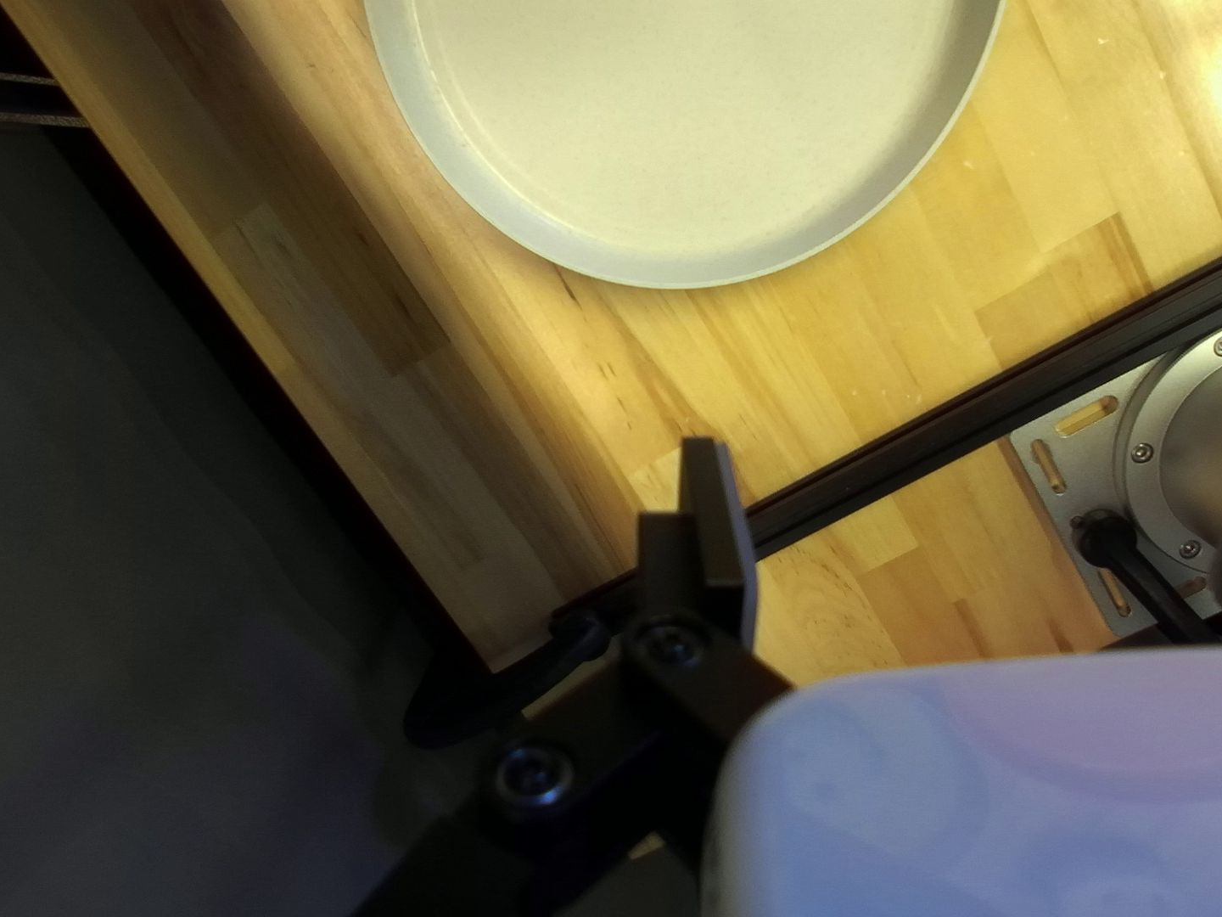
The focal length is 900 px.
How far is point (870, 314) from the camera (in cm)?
40.6
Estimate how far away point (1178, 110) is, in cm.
37.1
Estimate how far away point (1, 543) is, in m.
0.375
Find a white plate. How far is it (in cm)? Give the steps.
Pixel: (675, 138)
Opposite edges: (421, 143), (937, 143)
Size in pixels = 937 - 421 = 516 px
Real size ≈ 21.2 cm
Distance from the camera = focal length * real size / size in pixels = 900 * 21.2 / 516 = 37.0 cm
